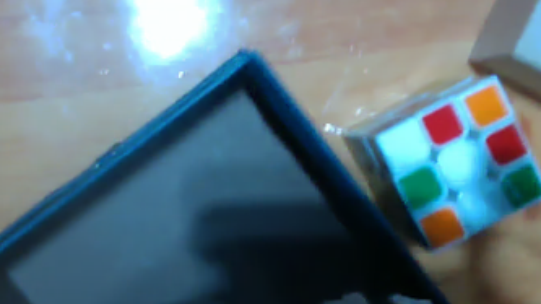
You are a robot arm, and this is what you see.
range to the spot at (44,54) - 33.1 cm.
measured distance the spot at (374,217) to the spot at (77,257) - 13.7 cm.
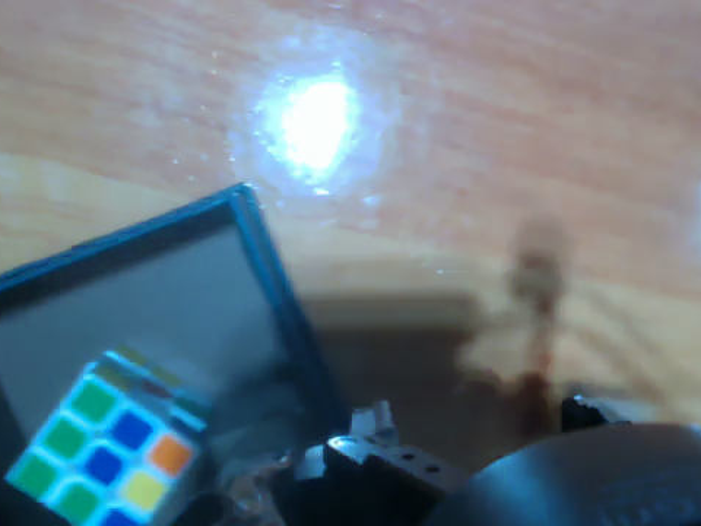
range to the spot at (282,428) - 31.1 cm.
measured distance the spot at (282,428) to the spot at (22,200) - 15.9 cm.
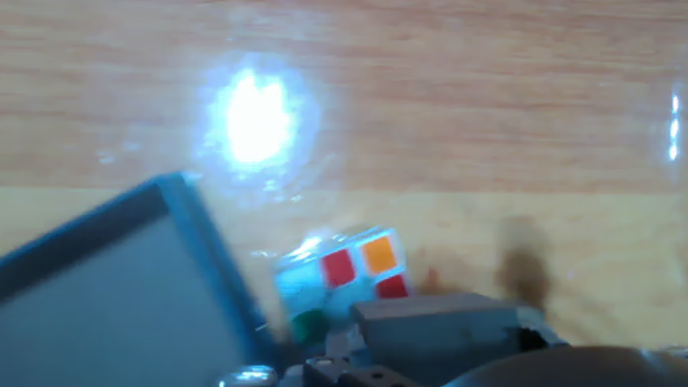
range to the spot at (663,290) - 33.9 cm.
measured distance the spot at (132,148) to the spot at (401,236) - 14.7 cm.
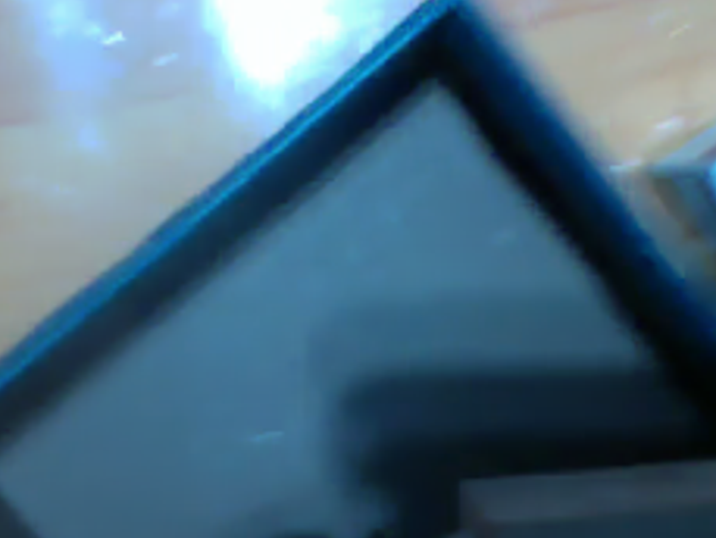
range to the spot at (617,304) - 33.3 cm.
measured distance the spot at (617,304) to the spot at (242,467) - 9.7 cm.
